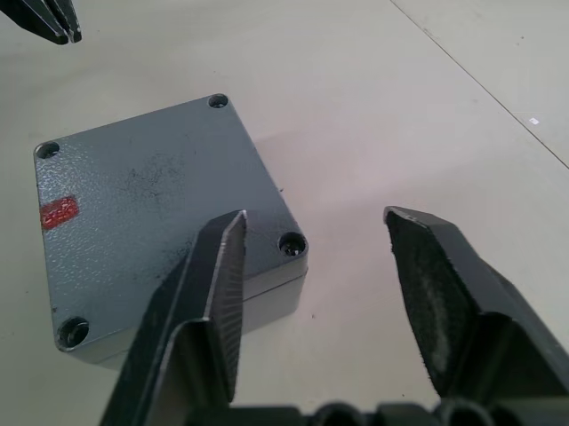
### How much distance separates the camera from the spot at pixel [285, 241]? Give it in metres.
The camera is 0.106 metres from the spot at pixel [285, 241].

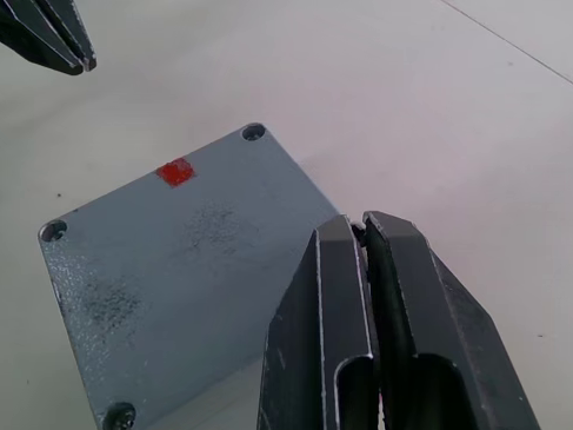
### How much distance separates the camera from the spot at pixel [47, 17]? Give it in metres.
The camera is 0.124 metres from the spot at pixel [47, 17].

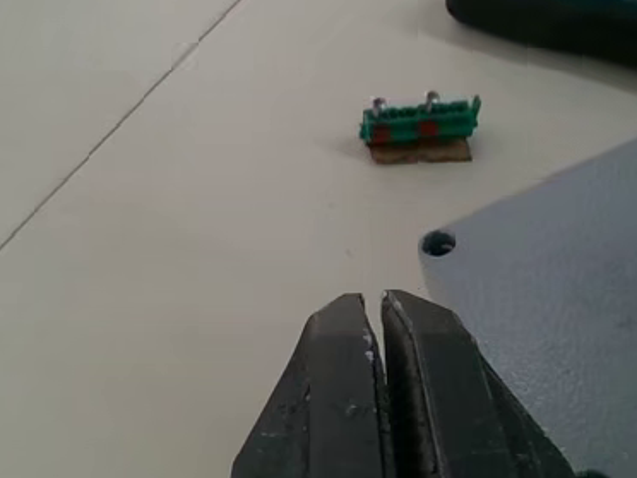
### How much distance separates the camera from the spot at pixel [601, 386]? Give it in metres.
The camera is 0.115 metres from the spot at pixel [601, 386].

